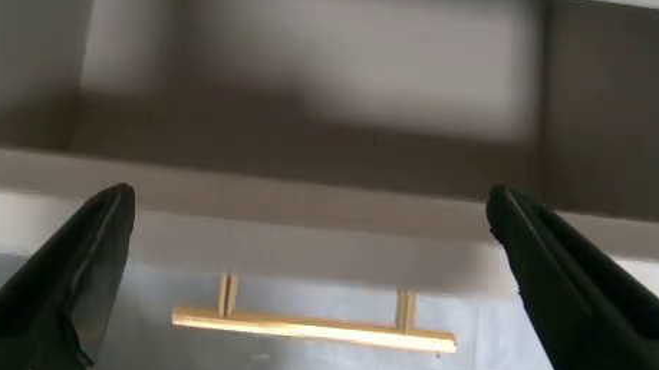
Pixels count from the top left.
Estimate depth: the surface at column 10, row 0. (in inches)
9.6in
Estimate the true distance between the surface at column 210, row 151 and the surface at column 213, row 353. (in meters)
0.378m
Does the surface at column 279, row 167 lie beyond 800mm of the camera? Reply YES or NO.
NO
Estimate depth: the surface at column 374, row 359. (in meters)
0.646m
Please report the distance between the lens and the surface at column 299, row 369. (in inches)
24.9in
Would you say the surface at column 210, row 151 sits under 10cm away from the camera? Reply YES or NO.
NO
